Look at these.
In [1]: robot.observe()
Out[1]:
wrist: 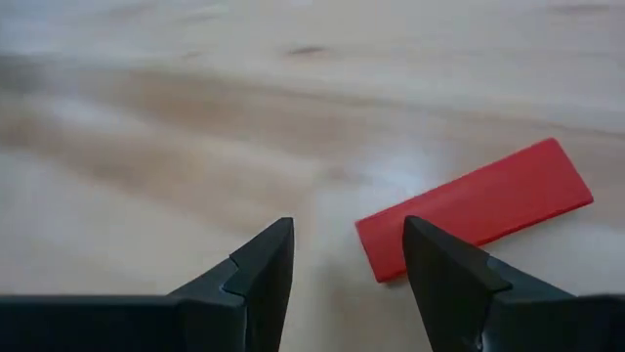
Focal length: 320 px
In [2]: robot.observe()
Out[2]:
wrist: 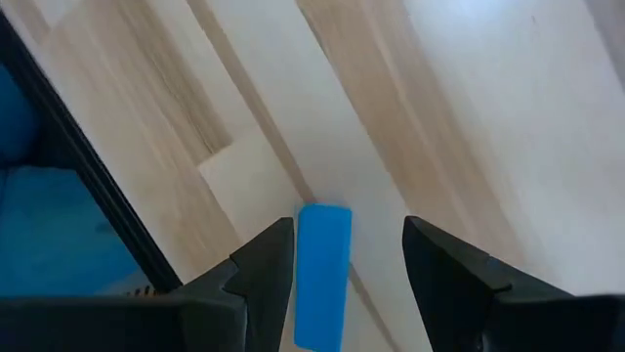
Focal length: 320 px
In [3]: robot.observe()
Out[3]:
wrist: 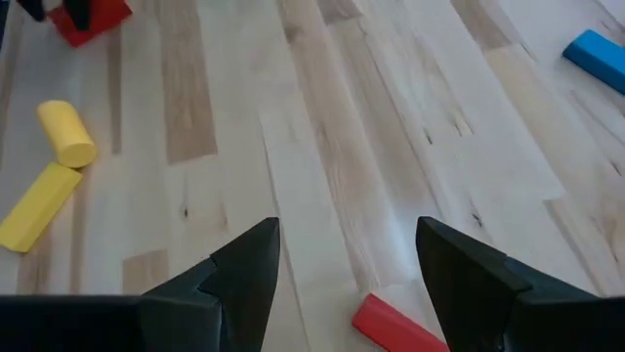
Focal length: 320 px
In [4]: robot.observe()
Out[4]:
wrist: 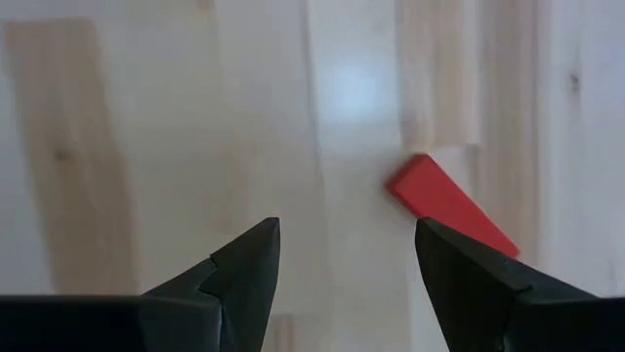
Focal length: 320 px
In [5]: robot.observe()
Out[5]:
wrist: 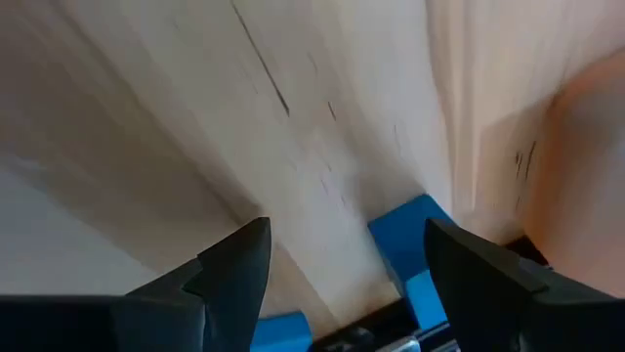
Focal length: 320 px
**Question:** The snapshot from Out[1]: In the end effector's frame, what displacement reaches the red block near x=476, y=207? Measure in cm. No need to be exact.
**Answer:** I'd say 5 cm to the right, 0 cm up and 1 cm forward.

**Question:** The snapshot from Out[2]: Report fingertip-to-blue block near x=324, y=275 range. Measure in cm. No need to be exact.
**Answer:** Around 5 cm, I'd say.

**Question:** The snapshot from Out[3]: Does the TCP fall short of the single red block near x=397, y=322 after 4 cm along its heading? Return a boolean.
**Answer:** true

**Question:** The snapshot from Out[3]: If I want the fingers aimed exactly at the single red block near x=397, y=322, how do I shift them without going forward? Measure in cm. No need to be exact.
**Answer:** It needs 4 cm to the right and 11 cm down.

